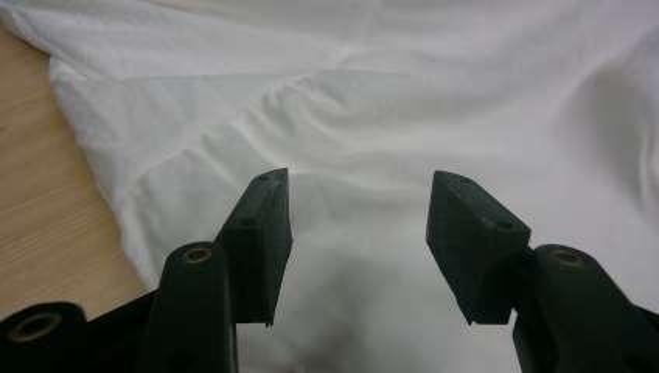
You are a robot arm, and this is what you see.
The distance from the camera to the cloth at (x=358, y=117) comes out to 211 mm.
From where the picture was taken, pixel (x=536, y=288) is about 65 mm away.
The z-distance from the camera to pixel (x=196, y=75) is 226 mm.
